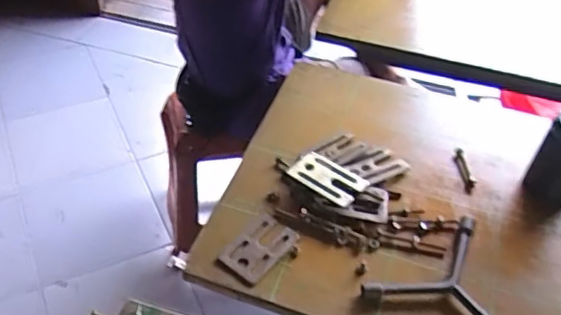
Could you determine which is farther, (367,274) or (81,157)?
(81,157)

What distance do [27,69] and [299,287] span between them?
1.98 meters

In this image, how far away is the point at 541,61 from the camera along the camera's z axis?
1.24 metres

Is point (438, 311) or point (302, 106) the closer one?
point (438, 311)

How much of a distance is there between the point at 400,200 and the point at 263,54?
0.70m

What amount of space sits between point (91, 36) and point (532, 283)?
2137 millimetres

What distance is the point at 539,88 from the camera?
2.767 feet

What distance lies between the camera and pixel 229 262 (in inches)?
22.57

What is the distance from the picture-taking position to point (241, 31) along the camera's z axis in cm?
124.8

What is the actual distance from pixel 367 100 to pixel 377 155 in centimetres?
11.1

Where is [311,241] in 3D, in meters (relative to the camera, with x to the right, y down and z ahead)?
(0.032, 0.089, 0.602)

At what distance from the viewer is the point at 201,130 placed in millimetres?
1444

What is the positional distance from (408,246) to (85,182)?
1.50 m

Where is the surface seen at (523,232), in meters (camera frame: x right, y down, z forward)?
(0.256, 0.080, 0.615)

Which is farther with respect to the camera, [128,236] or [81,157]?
[81,157]

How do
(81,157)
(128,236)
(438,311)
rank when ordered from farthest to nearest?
(81,157)
(128,236)
(438,311)

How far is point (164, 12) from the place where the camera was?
2.46m

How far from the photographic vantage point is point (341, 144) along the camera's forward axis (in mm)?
709

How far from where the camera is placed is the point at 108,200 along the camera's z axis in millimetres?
1819

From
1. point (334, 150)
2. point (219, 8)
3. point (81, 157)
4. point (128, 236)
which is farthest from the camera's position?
point (81, 157)

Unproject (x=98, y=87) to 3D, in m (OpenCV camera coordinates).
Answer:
(-0.695, -0.265, 2.116)

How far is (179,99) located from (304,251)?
0.90m

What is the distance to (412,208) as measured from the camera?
636 millimetres
